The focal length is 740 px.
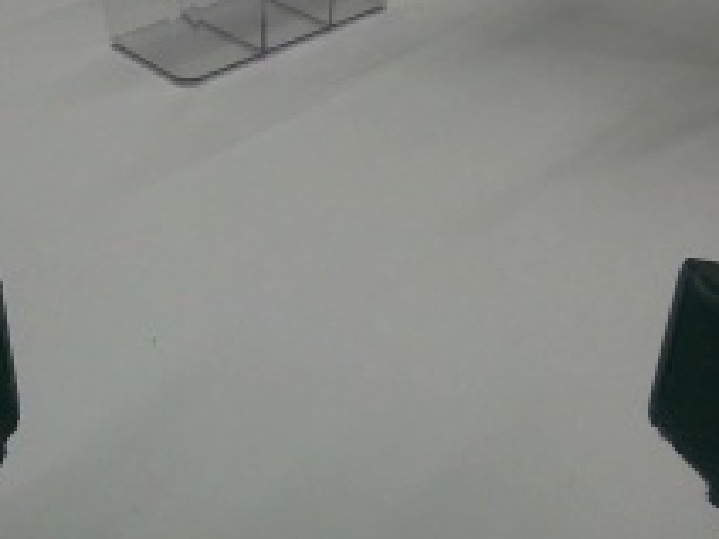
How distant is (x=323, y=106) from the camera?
298mm

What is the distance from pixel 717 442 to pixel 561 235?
0.530ft

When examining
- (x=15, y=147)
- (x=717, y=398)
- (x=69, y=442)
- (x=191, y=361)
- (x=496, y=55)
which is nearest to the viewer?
(x=717, y=398)

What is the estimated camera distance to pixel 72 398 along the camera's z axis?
176mm

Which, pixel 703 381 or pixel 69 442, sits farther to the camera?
pixel 69 442

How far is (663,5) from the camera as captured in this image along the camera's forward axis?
1.322 feet

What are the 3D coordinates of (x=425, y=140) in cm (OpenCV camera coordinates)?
(2.4, -4.8, 28.3)

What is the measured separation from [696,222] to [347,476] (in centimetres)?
15.6

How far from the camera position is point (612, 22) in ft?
1.252

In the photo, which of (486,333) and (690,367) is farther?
(486,333)

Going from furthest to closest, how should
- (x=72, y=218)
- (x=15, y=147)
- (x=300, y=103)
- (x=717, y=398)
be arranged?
(x=300, y=103) > (x=15, y=147) > (x=72, y=218) > (x=717, y=398)

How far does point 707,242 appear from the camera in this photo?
24.7 centimetres

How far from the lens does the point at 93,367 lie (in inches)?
7.24

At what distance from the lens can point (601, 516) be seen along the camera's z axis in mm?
165

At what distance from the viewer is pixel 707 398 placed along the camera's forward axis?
0.287 feet

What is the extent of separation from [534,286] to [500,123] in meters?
0.096

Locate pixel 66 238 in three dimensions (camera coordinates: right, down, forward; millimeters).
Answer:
(-92, -10, 223)

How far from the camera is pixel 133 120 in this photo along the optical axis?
0.922 ft

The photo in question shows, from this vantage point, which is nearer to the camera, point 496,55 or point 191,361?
point 191,361

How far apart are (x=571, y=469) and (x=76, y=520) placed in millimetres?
113

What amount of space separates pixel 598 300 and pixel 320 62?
6.65 inches

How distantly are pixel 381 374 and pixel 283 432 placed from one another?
1.24 inches

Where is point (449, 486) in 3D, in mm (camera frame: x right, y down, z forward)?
(20, 49, 167)
